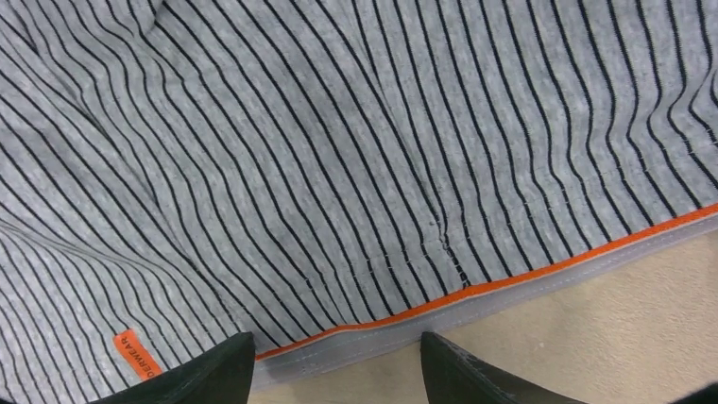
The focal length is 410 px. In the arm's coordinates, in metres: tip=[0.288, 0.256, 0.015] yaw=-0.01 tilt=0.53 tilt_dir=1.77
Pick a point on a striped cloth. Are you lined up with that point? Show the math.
Striped cloth: pixel (266, 167)
Where the gripper would land: (338, 325)
Error right in the picture: about -0.025 m
Error up in the picture: about 0.058 m
Picture right, in the arm's axes = (cos(yaw), sin(yaw)) = (cos(-0.01), sin(-0.01)) = (1.000, -0.010)
Picture up, in the arm's axes = (-sin(yaw), cos(yaw)) = (0.010, 1.000)
Move = error right * picture right + error up * picture up = -0.025 * (1.000, -0.010) + 0.058 * (0.010, 1.000) = (-0.024, 0.058) m
Target = tip + move = (0.288, 0.256) + (-0.024, 0.058) = (0.264, 0.314) m
Length of the move = sqrt((-0.024)^2 + 0.058^2) = 0.063 m
Lined up (within 0.02 m)? 0.063 >= 0.02, so no
